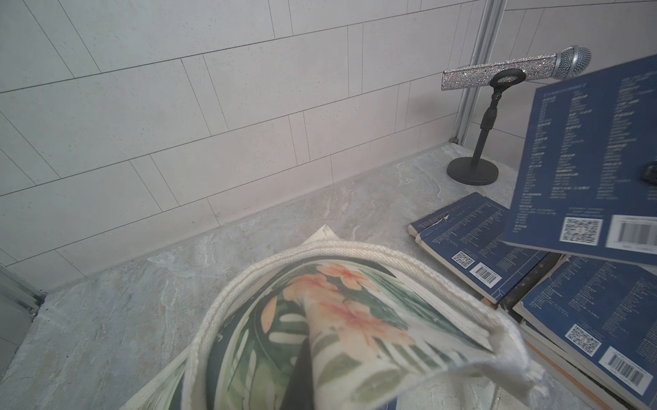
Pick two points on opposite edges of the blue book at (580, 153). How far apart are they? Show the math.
True span ≈ 21.3 cm
Edges: (580, 76), (580, 255)
Apparent span = 255 - 76 = 179 px
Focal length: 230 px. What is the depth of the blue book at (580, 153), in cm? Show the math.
Distance from the camera = focal length * true span / apparent span = 230 * 21.3 / 179 = 27.4 cm
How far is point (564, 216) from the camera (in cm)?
27.7
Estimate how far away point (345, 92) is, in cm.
54.3
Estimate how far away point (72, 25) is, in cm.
33.0
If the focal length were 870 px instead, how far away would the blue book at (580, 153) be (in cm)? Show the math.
Distance from the camera = focal length * true span / apparent span = 870 * 21.3 / 179 = 103.5 cm
